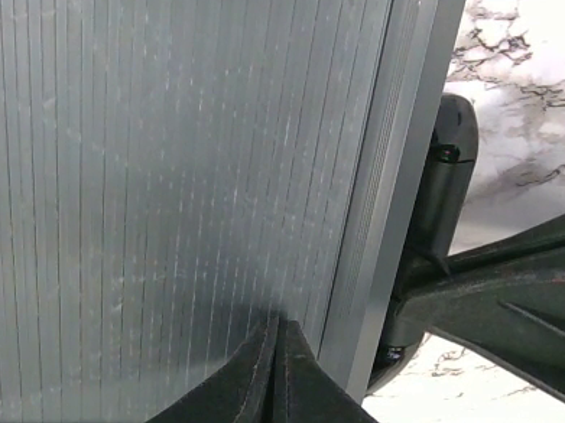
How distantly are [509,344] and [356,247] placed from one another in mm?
93

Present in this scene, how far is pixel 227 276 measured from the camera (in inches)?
5.57

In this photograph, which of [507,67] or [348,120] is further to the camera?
[507,67]

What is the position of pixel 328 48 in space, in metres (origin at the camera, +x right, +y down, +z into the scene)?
(0.010, -0.035, 0.125)

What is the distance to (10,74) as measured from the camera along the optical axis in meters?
0.118

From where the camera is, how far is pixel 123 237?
0.439ft

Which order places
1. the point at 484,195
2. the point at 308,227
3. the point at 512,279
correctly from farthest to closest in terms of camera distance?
the point at 484,195, the point at 512,279, the point at 308,227

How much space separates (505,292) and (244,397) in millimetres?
130

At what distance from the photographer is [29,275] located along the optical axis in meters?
0.134

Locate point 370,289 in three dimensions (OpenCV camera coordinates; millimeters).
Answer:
(24, 22, 154)

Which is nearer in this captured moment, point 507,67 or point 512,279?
point 512,279

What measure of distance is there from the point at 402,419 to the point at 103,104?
0.814 feet

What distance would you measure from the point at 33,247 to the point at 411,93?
0.310 ft

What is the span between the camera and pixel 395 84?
0.132 m

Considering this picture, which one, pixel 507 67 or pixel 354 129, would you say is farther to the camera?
pixel 507 67

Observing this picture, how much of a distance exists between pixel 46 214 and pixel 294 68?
6.4cm

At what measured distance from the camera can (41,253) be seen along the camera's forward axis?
13.2cm

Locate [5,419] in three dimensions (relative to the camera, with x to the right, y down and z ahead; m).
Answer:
(-0.074, 0.055, 0.147)

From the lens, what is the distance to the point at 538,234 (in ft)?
0.631

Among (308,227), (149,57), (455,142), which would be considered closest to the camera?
(149,57)

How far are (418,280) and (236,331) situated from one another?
0.088 meters

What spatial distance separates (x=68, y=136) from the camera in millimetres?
124

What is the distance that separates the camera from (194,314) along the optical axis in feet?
0.471
